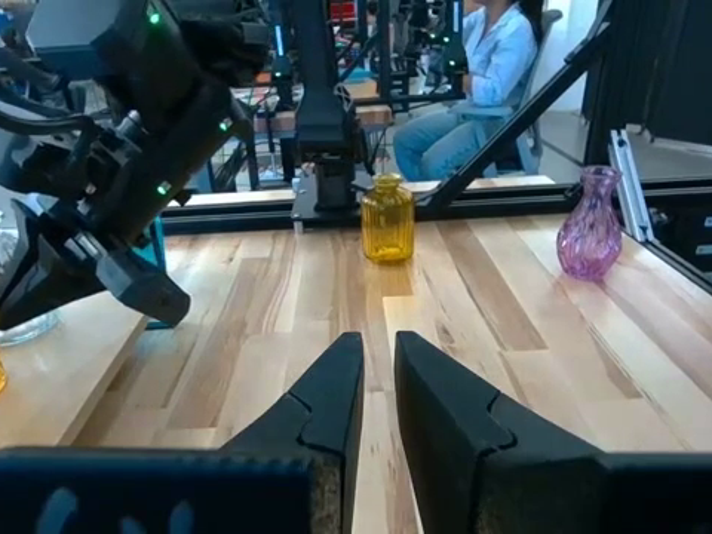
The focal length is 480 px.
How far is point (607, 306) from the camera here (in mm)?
462

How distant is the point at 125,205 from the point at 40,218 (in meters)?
0.055

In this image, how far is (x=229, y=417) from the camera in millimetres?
348

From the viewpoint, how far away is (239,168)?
7.943ft

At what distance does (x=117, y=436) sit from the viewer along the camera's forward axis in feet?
1.098

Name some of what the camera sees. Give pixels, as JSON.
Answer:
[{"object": "person", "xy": [470, 74]}]

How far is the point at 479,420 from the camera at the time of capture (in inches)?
2.61

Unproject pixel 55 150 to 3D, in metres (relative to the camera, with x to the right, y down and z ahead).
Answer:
(-0.159, -0.062, 0.248)

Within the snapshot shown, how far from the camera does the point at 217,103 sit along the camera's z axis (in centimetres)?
29.8

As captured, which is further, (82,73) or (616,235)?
(616,235)

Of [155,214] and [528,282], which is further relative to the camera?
[528,282]

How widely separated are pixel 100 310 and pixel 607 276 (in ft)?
1.638

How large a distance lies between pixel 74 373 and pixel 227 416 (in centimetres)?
11.2

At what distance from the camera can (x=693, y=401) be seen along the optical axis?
0.345 meters

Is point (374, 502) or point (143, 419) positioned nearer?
point (374, 502)

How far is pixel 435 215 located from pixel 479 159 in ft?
0.314

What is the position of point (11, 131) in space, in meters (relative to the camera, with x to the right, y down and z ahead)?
(-0.172, -0.068, 0.232)

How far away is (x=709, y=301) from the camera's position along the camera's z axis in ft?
1.509
